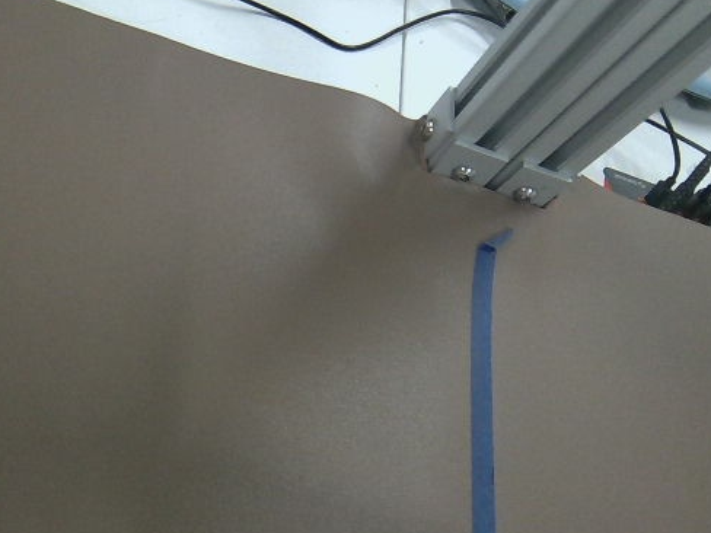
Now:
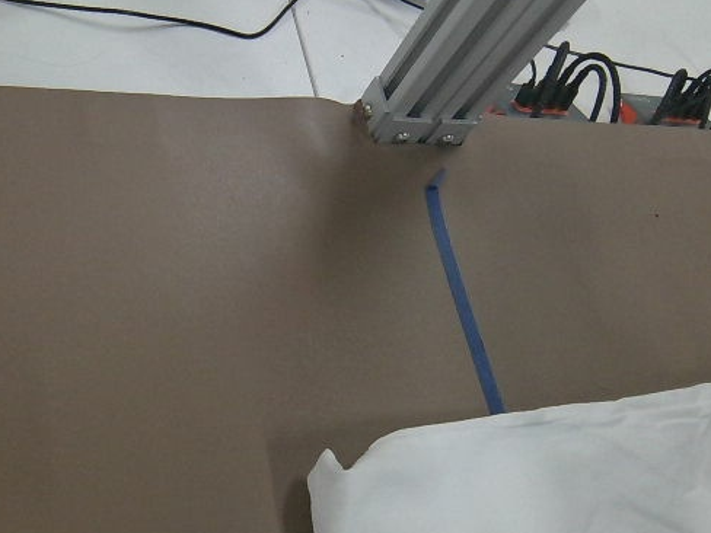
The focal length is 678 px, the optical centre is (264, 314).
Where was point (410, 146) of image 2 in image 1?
[473, 188]
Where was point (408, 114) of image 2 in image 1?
[478, 142]
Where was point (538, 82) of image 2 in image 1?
[678, 183]
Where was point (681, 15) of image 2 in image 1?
out of view
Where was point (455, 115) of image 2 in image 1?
[543, 162]
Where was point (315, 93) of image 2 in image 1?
hidden
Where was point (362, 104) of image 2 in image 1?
[425, 120]
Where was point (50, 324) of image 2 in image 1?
out of view
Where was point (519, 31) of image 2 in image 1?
[653, 52]
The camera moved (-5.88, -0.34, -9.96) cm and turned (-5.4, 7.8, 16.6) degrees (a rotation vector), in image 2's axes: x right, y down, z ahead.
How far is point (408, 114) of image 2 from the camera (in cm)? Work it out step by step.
Match in image 1: (478, 142)
Lens distortion: small
With the camera's turn undone = (478, 142) rotated by (5.4, -7.8, -16.6) degrees = (320, 37)
Shift in x = 320 − 408 = -88 px
Pixels from centre = 320 − 264 = 56 px
Depth = (focal length × move right − pixels from centre × move ahead) ÷ shift = (678 × (-5.88) − 56 × (-9.96)) ÷ (-88) = (-3986.64 − (-557.76)) ÷ (-88) = -3428.88 ÷ (-88) = 39.0 cm
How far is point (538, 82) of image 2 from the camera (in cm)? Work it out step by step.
Match in image 1: (678, 183)
Lens distortion: small
With the camera's turn undone = (678, 183) rotated by (5.4, -7.8, -16.6) degrees = (511, 30)
Shift in y = 30 − 82 = -52 px
Pixels from centre = 30 − 314 = -284 px
Depth = (focal length × move down − pixels from centre × move ahead) ÷ shift = (678 × (-0.34) − (-284) × (-9.96)) ÷ (-52) = (-230.52 − 2828.64) ÷ (-52) = -3059.16 ÷ (-52) = 58.8 cm
